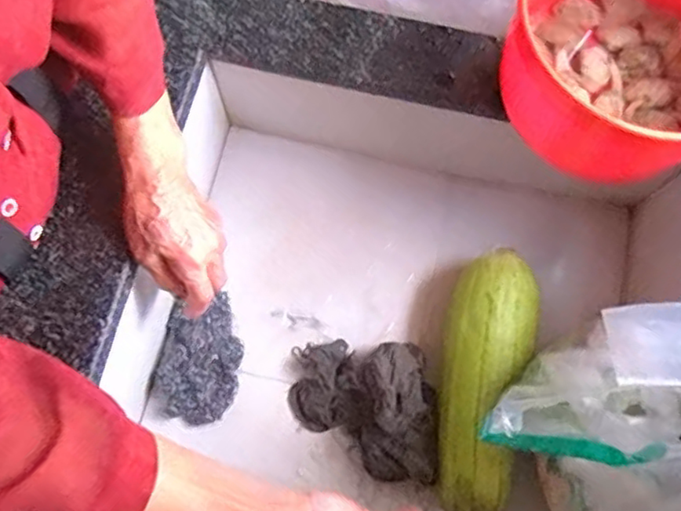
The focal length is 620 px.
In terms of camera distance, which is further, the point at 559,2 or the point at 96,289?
the point at 559,2

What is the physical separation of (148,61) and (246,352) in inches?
12.70

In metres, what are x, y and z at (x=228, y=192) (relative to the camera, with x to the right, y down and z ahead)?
(-0.128, -0.072, 0.716)

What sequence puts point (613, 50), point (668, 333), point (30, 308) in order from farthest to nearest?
point (613, 50) → point (30, 308) → point (668, 333)

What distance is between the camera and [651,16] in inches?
21.87

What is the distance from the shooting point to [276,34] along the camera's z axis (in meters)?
0.574

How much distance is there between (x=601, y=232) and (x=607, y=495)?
32.2 cm

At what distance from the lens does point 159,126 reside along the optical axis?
1.569ft

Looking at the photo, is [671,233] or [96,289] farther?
[671,233]

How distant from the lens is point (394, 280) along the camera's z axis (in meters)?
0.703

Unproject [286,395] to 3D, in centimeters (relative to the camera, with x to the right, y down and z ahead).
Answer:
(-5.6, 14.5, 64.8)

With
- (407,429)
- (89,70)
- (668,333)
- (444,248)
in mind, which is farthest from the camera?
(444,248)

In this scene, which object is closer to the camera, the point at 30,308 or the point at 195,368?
the point at 30,308

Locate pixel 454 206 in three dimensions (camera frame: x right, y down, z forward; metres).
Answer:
(0.133, -0.057, 0.729)

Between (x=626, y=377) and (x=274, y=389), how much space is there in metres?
0.381

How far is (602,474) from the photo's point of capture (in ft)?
1.624

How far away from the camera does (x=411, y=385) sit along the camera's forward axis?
622 millimetres

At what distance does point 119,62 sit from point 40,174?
101 mm

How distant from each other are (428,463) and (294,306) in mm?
214

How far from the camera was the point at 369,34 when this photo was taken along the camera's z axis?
1.904 ft

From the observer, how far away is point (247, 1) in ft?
1.909

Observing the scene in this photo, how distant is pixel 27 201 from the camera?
44.3cm

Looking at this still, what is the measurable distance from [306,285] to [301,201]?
0.101 meters
